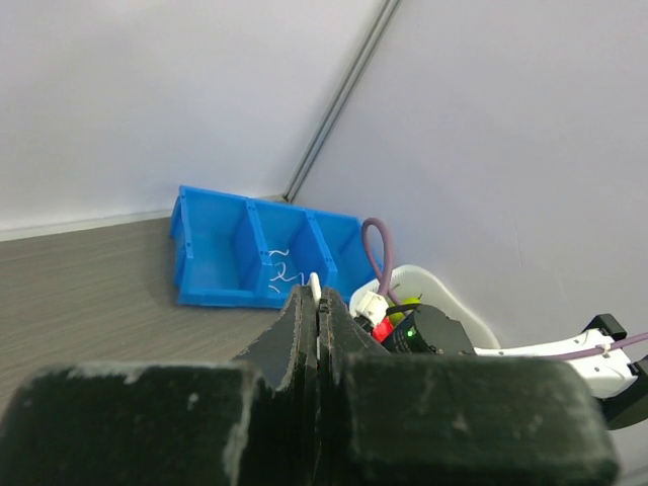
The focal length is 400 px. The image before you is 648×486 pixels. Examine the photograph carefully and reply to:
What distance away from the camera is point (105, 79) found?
24.75 inches

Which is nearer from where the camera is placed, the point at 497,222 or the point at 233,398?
the point at 233,398

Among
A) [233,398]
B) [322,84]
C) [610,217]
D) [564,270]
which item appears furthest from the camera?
[322,84]

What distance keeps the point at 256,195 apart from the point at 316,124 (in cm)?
25.9

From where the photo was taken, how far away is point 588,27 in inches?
26.56

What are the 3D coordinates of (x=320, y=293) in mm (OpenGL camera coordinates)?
(-1, -16, -130)

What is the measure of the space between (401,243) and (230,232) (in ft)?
1.373

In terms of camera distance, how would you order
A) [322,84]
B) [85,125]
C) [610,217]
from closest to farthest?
[85,125] → [610,217] → [322,84]

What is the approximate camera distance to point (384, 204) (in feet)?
3.316

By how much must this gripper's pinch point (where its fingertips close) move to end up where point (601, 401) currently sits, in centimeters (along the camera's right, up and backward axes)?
(31.6, -15.8, -29.5)

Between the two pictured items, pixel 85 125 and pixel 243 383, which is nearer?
pixel 243 383

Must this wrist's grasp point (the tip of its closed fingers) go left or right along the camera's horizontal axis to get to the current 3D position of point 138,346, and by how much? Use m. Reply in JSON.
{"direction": "left", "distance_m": 0.303}

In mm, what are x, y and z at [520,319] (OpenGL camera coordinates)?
(417, -158, -841)

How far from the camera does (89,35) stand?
22.43 inches

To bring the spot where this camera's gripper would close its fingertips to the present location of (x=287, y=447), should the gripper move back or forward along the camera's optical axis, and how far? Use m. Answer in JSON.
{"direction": "back", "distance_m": 0.090}

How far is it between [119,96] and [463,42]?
66.9 cm

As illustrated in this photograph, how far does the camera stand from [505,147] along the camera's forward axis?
0.796 m

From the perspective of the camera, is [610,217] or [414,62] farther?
[414,62]

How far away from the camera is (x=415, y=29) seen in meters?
0.873

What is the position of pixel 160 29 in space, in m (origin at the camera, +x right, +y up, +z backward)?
(-0.263, 0.344, -0.628)

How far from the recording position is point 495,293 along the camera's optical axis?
86.6 centimetres

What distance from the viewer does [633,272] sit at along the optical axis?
2.285 ft

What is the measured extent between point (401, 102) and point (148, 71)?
21.48 inches

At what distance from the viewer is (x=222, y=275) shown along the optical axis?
32.90 inches

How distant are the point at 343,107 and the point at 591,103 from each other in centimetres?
55.3

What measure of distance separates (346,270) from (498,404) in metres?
1.003

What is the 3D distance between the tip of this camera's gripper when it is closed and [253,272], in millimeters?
653
